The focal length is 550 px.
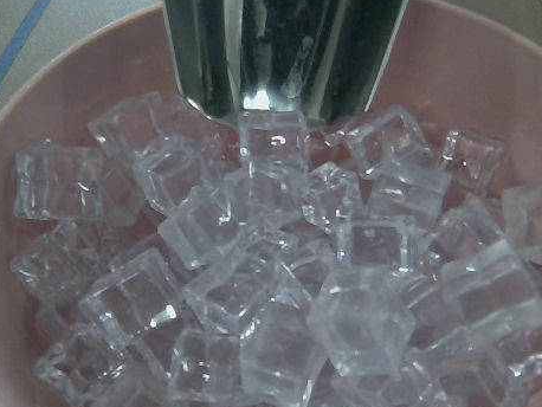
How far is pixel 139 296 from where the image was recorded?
179 millimetres

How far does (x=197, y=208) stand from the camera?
196 millimetres

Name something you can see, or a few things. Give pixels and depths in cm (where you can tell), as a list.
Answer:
- ice (282, 312): 17.6 cm
- scoop (282, 15)

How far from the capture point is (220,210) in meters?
0.197

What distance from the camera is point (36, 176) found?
0.595 ft

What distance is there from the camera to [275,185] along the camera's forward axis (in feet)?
0.666

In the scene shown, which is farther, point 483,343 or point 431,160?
point 431,160

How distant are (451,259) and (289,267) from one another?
0.058 metres

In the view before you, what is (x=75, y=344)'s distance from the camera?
6.70 inches

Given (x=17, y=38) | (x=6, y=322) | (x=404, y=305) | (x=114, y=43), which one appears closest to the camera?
(x=6, y=322)

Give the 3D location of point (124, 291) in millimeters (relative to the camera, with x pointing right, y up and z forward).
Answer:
(-48, -29, 178)

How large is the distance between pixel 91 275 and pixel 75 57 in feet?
0.248

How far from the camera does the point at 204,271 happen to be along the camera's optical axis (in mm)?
188

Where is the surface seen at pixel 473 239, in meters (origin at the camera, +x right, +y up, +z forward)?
(0.072, -0.013, 0.196)

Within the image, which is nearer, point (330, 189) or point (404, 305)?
point (404, 305)

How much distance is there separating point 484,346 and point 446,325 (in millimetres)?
13

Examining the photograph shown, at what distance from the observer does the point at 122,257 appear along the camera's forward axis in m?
0.192

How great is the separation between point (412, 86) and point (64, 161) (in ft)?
0.460
